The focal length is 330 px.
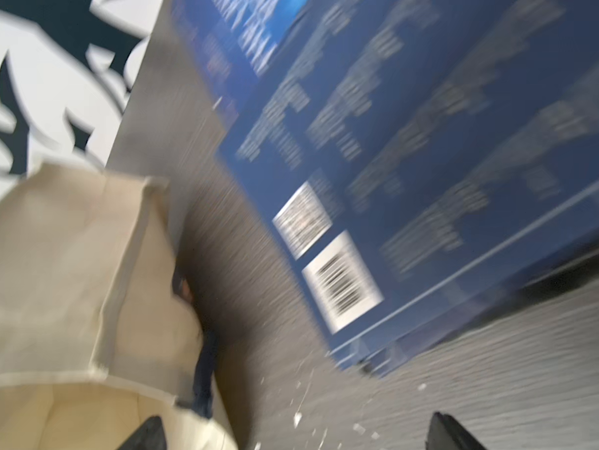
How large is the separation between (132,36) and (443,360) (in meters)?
0.59

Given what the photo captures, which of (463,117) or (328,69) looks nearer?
(463,117)

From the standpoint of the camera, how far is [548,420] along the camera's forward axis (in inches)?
5.69

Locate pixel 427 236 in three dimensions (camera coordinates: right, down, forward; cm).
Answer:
(4.7, 0.4, 12.2)

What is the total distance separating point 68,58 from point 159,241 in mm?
383

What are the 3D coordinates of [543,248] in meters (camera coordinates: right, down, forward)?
(0.074, 0.007, 0.099)

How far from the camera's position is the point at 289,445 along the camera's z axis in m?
0.28

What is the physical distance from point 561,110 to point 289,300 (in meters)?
0.22

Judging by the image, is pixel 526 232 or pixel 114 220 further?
pixel 114 220

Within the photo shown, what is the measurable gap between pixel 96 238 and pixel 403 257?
28.8cm

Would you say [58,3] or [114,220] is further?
[58,3]

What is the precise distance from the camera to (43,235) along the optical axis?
29.9cm

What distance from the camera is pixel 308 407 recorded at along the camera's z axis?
0.26 metres

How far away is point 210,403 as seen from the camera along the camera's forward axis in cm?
25.4

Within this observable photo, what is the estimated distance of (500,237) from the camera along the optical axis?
0.348ft

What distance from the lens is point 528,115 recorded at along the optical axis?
100 millimetres

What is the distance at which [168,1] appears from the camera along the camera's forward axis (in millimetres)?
473

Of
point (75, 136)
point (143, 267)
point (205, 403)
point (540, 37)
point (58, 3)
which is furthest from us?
point (75, 136)

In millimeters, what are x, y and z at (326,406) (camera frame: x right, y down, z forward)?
(21, 129, 247)

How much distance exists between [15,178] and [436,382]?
0.85 meters

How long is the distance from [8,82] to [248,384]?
57.3 cm

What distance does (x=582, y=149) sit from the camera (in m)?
0.09

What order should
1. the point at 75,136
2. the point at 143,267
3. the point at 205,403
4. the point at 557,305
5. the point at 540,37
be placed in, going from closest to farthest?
the point at 540,37, the point at 557,305, the point at 205,403, the point at 143,267, the point at 75,136
